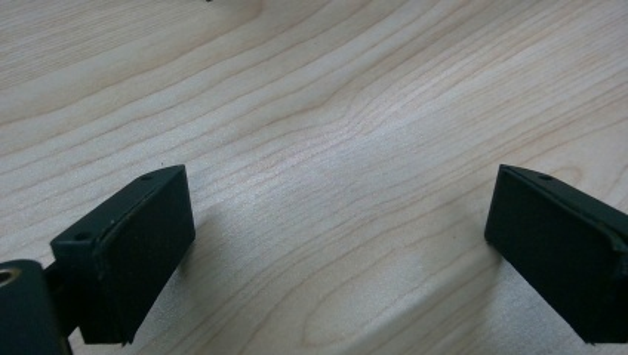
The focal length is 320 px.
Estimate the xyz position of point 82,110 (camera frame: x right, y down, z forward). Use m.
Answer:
(-0.080, -0.023, 0.111)

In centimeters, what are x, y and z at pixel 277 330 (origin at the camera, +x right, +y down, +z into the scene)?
(-0.9, 4.1, 8.4)

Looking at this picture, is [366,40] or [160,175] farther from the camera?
[366,40]

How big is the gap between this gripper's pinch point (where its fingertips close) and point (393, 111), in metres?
0.035

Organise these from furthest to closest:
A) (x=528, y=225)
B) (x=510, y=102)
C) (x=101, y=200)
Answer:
(x=510, y=102), (x=101, y=200), (x=528, y=225)

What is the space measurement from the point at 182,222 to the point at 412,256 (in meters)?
0.064

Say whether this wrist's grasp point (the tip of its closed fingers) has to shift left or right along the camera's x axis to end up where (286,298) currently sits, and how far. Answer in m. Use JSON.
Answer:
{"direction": "left", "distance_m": 0.018}

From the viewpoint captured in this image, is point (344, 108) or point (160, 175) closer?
point (160, 175)

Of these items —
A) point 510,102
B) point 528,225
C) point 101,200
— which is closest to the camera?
point 528,225

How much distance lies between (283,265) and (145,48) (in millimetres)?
99

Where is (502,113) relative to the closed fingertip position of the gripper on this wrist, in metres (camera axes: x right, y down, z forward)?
(0.059, -0.030, 0.004)

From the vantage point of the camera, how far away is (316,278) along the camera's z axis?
0.090 meters

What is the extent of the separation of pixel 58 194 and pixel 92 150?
17mm

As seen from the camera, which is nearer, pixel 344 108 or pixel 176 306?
pixel 176 306

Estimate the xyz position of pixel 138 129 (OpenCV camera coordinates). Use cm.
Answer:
(-5.9, -1.6, 10.8)

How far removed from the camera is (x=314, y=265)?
0.092 m

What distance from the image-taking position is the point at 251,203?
99 millimetres

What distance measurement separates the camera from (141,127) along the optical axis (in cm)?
10.9

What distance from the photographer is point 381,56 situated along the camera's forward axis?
0.125 metres

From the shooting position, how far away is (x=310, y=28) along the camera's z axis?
129 mm

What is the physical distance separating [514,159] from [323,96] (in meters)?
0.069

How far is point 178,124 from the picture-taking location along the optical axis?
109 millimetres

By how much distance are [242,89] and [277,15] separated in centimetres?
4.0

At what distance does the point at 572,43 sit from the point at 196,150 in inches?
6.14

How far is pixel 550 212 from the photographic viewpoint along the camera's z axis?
68 mm

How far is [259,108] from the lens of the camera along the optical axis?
0.113 meters

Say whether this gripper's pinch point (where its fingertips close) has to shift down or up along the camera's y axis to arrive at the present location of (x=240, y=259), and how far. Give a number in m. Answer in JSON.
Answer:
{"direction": "down", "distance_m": 0.017}
